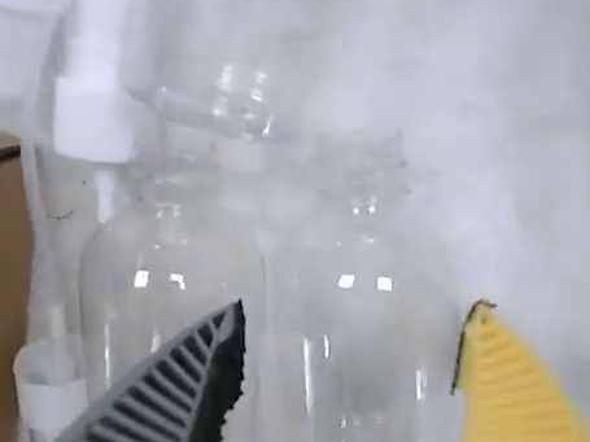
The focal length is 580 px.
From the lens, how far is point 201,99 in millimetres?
150

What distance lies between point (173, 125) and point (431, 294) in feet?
0.267

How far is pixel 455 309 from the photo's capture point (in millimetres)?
155

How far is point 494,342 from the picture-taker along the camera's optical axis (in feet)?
0.382

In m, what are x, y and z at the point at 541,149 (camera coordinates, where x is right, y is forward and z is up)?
(0.059, 0.141, 0.017)

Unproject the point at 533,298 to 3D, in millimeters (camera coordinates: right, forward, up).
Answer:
(62, 151, -20)

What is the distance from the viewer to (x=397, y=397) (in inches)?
6.52

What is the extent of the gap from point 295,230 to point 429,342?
0.048 meters

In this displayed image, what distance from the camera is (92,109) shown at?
5.97 inches

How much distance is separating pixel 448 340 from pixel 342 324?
2.9cm

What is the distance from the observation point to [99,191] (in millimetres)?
163

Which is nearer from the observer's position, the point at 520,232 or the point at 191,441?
the point at 191,441

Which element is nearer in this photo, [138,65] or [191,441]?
[191,441]

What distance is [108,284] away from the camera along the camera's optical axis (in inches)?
6.72

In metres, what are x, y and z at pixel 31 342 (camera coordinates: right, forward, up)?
(-0.078, 0.173, -0.036)

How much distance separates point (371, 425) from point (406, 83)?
9.7 cm

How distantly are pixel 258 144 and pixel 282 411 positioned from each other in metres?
0.080

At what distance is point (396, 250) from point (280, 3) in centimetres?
6.8

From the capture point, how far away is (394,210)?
15.1 cm

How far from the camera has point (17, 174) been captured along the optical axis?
0.498 ft
